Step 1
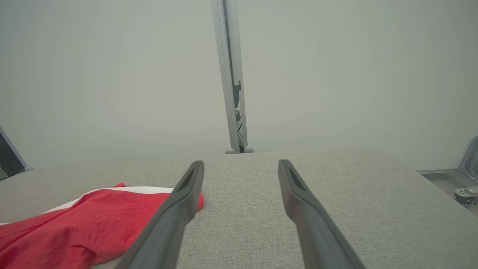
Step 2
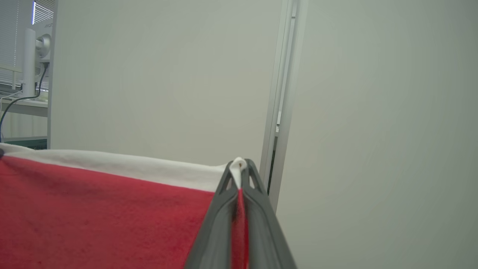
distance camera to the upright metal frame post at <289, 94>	59.7cm.
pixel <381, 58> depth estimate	52.5cm.
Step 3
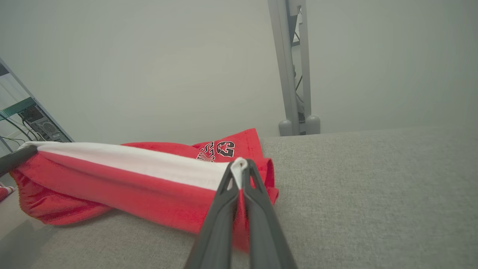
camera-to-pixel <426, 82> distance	40.1cm.
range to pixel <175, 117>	64.0cm.
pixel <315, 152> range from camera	22.2cm.
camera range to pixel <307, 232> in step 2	60.0cm.
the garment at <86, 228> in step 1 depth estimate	21.0cm.
